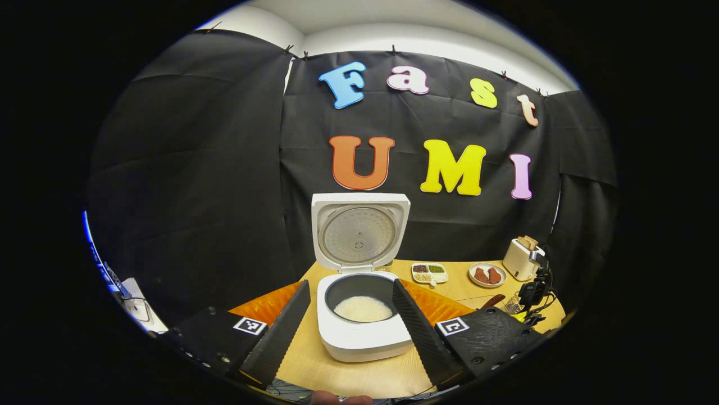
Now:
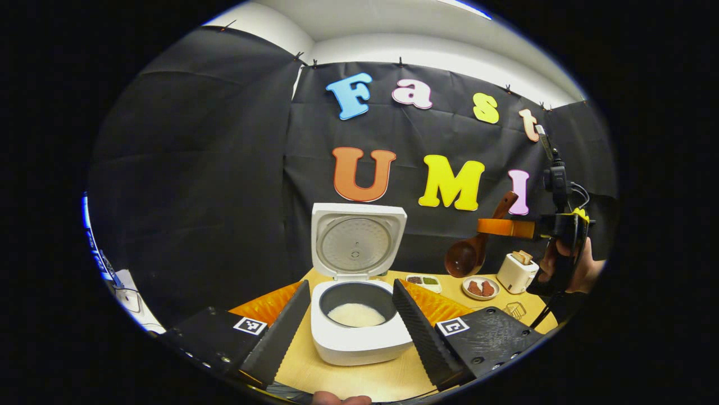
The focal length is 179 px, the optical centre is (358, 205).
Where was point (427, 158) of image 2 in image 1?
[427, 144]
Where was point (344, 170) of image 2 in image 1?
[342, 159]
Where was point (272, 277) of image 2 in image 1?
[277, 272]
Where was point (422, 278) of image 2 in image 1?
[428, 266]
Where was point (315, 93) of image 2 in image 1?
[308, 84]
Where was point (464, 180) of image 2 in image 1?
[465, 165]
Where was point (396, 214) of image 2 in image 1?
[399, 201]
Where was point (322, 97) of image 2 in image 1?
[315, 88]
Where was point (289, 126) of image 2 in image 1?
[283, 118]
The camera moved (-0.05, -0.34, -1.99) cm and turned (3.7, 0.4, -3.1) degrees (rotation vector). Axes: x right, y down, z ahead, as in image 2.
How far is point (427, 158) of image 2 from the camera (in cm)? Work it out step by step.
In image 1: (427, 144)
Lens distortion: too large to triangulate
Depth by eye ≈ 85.5 cm
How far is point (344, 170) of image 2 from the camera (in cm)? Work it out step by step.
In image 1: (342, 159)
Lens distortion: too large to triangulate
Depth by eye ≈ 93.3 cm
